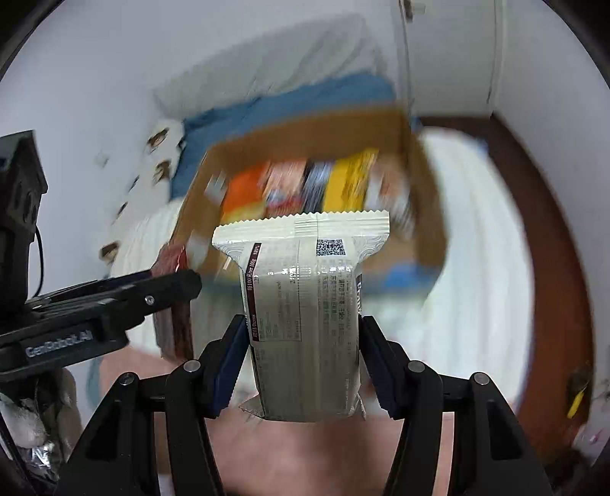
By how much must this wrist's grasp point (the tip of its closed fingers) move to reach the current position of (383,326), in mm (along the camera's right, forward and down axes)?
(104, 156, 52)

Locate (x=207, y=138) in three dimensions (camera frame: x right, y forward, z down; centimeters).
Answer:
(-59.9, 125.5, -75.4)

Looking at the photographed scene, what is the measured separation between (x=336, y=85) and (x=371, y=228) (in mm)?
1427

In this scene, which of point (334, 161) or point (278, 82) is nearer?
point (334, 161)

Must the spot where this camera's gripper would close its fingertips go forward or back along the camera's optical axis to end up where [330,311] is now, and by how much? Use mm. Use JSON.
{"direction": "back", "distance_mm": 25}

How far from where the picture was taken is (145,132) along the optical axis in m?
1.163

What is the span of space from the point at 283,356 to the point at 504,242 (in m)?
0.341

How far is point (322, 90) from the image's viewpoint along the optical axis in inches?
44.63

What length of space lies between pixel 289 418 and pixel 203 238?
0.332 meters

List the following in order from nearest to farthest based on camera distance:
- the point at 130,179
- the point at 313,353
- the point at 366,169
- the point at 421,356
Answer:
the point at 313,353 → the point at 421,356 → the point at 366,169 → the point at 130,179

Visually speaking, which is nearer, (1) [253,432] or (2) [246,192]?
(1) [253,432]

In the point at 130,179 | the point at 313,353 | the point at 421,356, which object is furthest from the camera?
the point at 130,179

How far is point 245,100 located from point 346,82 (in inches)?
27.77

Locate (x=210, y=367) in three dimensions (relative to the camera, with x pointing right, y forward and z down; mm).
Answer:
(-36, 80, 43)

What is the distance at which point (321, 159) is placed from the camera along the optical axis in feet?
1.333

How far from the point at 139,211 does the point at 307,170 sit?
1.037 m

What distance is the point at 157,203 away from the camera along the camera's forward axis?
1036mm

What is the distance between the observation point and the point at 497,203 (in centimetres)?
27.2

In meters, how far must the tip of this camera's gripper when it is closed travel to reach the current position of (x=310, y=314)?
0.028

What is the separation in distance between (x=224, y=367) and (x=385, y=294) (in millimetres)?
257

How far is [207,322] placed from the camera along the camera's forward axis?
0.374m

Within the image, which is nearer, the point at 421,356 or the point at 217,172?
the point at 421,356

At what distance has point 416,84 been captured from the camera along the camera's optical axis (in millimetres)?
1231

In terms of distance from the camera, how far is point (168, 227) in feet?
1.550

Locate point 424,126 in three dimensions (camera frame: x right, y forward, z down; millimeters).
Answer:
(931, 1418, -1012)

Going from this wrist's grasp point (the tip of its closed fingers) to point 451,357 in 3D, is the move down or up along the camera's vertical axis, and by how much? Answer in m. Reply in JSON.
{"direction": "down", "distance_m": 0.089}

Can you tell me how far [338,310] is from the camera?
0.104m
